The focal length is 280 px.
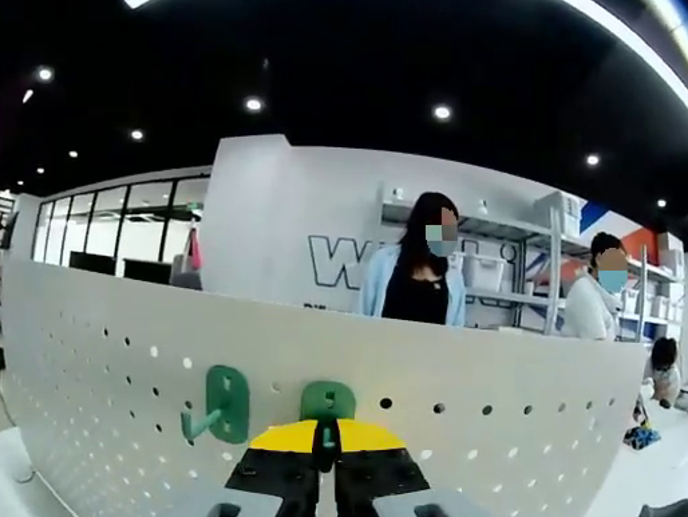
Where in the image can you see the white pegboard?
[82,373]

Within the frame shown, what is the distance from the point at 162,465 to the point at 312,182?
2.70m

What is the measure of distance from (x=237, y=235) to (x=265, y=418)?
256.3cm

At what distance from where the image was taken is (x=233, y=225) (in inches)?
98.23

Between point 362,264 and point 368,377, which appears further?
point 362,264

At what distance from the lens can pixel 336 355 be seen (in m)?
0.12

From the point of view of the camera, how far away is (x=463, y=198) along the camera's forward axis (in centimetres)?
256.0

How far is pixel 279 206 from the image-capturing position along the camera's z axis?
8.556 ft

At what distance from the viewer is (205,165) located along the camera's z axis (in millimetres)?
3335

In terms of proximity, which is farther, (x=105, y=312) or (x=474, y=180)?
(x=474, y=180)

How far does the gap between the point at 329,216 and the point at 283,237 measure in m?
0.48

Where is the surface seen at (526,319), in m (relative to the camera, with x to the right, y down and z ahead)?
(1.797, 0.540, 2.309)

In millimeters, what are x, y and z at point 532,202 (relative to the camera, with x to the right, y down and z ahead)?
(2003, -644, 2506)

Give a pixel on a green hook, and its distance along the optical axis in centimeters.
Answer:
[327,402], 11.5 centimeters

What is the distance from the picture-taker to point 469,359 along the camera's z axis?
115 mm

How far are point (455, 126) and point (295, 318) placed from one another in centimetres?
295.2

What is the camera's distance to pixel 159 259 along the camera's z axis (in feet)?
10.73

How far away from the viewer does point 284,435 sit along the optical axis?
8.5 centimetres

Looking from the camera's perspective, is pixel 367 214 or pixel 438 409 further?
pixel 367 214
